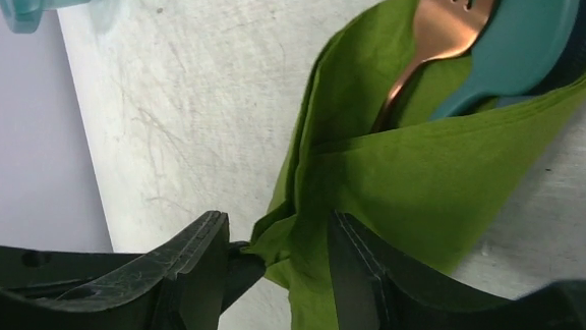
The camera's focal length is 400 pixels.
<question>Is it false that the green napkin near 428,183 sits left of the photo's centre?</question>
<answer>yes</answer>
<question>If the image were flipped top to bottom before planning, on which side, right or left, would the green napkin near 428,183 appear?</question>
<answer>right</answer>
